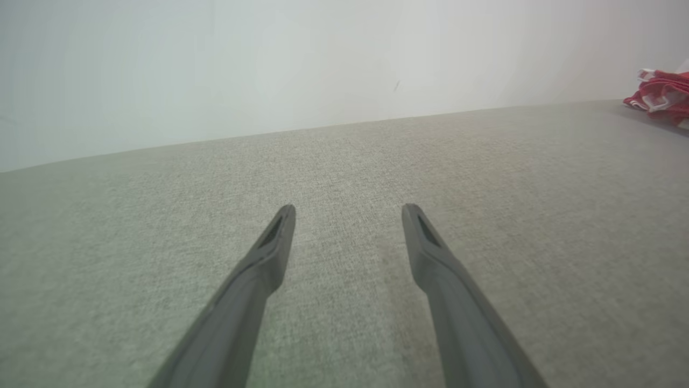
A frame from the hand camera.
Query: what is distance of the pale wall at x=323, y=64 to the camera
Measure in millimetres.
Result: 417 mm
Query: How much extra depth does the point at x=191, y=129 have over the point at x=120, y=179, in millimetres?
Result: 216 mm
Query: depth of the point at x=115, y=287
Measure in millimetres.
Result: 117 mm
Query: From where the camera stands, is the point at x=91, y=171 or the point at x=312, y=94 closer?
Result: the point at x=91, y=171
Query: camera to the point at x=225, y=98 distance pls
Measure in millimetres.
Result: 408 mm
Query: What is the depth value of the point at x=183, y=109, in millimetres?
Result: 401 mm
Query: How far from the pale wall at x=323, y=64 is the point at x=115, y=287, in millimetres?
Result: 406 mm
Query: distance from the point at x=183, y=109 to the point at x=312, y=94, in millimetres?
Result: 203 mm
